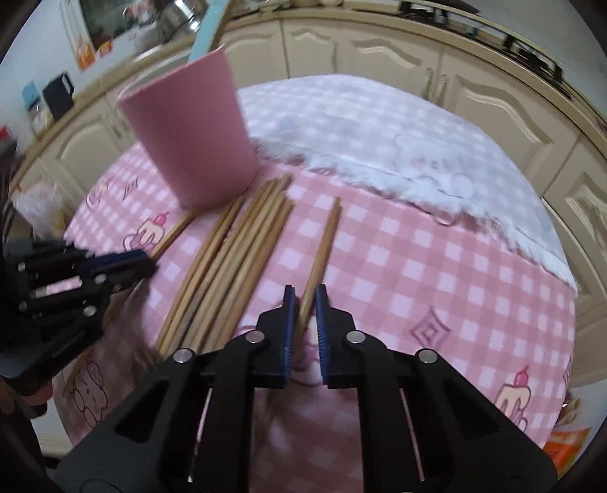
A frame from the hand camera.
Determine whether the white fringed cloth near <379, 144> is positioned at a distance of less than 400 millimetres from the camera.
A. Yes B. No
A. Yes
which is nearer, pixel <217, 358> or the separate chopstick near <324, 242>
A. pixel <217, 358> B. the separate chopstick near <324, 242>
A. pixel <217, 358>
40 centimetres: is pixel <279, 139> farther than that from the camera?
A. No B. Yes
A. No
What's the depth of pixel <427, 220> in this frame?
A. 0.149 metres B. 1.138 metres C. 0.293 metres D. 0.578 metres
A. 0.149 metres
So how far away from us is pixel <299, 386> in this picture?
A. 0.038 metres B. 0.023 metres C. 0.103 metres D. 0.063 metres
C. 0.103 metres
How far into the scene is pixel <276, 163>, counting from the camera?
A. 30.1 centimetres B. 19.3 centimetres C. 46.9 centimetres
B. 19.3 centimetres
